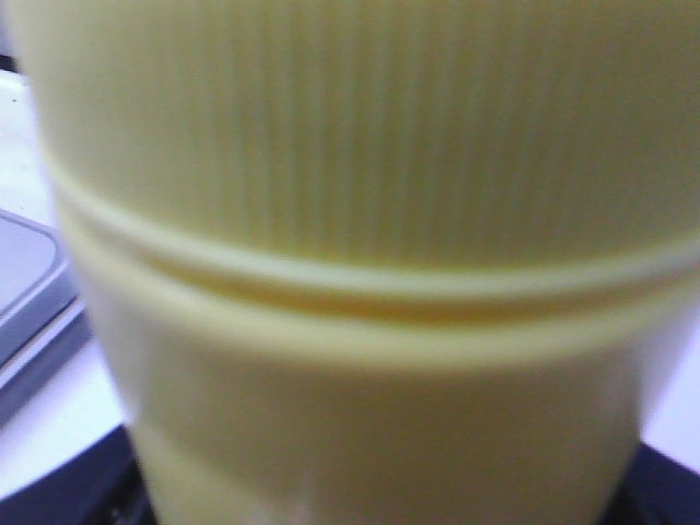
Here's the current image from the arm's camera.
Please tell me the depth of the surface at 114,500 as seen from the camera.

6.0 centimeters

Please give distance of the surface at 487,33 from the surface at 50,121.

4.9 centimeters

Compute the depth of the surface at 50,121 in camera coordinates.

6.3 centimeters

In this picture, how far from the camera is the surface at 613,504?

6.0 centimeters

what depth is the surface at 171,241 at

6.0 centimeters

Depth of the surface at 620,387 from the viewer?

5.6 centimeters

